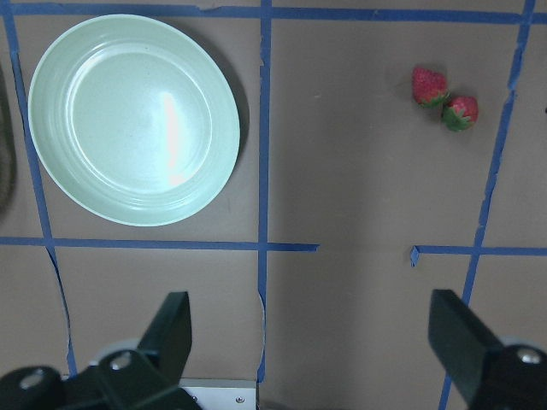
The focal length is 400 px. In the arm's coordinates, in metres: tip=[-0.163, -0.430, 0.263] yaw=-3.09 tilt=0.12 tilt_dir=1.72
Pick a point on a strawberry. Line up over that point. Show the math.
Strawberry: at (430, 89)
Where the gripper would land: (293, 158)
Error right in the image ≈ 0.124 m
Error up in the image ≈ 0.068 m
Image right, in the arm's axes = (cos(yaw), sin(yaw)) = (cos(-3.09), sin(-3.09)) = (-0.999, -0.052)
Image up, in the arm's axes = (-sin(yaw), cos(yaw)) = (0.052, -0.999)
Move = error right × image right + error up × image up = 0.124 × (-0.999, -0.052) + 0.068 × (0.052, -0.999) = (-0.120, -0.074) m
Goal = tip + move = (-0.163, -0.430) + (-0.120, -0.074) = (-0.283, -0.504) m
Distance to move = √((-0.120)² + (-0.074)²) = 0.141 m
Lined up to begin with (within 0.02 m)? 0.141 ≥ 0.02, so no
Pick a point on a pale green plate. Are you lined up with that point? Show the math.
Pale green plate: at (133, 120)
Where the gripper would land: (293, 158)
Error right in the image ≈ -0.157 m
Error up in the image ≈ 0.042 m
Image right, in the arm's axes = (cos(yaw), sin(yaw)) = (cos(-3.09), sin(-3.09)) = (-0.999, -0.052)
Image up, in the arm's axes = (-sin(yaw), cos(yaw)) = (0.052, -0.999)
Move = error right × image right + error up × image up = -0.157 × (-0.999, -0.052) + 0.042 × (0.052, -0.999) = (0.159, -0.034) m
Goal = tip + move = (-0.163, -0.430) + (0.159, -0.034) = (-0.004, -0.464) m
Distance to move = √(0.159² + (-0.034)²) = 0.163 m
Lined up (within 0.02 m)? 0.163 ≥ 0.02, so no
